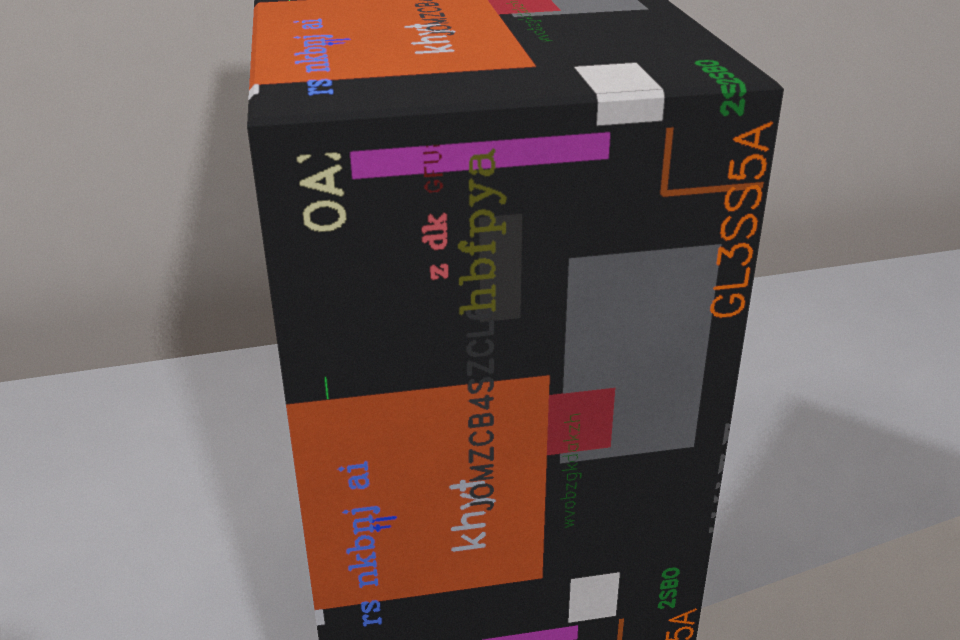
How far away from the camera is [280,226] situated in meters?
0.125

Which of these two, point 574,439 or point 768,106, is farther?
point 574,439

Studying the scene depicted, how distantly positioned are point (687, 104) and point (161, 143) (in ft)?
1.122

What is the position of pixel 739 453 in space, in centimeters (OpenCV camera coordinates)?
(9.8, 5.1, 37.5)

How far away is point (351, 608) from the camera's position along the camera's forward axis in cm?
16.3

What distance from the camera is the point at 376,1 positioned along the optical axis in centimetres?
16.3

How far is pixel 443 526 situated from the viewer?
0.157m

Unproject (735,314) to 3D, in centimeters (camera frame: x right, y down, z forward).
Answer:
(3.7, -0.1, 14.5)

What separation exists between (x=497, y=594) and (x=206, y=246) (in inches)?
12.70

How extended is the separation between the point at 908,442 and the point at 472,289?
300 mm

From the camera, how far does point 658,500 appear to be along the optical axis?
0.162 metres

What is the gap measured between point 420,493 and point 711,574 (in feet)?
0.652

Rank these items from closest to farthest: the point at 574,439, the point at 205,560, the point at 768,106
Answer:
1. the point at 768,106
2. the point at 574,439
3. the point at 205,560

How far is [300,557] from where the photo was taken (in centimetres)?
33.1

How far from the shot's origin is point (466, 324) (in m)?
0.138

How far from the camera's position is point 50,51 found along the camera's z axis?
39.3 centimetres

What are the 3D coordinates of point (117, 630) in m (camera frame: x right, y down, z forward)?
(-0.112, 0.096, 0.306)

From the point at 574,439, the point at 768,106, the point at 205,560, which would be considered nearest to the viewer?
the point at 768,106

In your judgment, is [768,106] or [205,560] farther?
[205,560]

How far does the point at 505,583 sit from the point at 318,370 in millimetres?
54

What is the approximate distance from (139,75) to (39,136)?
0.049 meters

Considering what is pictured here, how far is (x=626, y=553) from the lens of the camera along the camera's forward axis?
168 mm

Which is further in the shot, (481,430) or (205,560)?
(205,560)
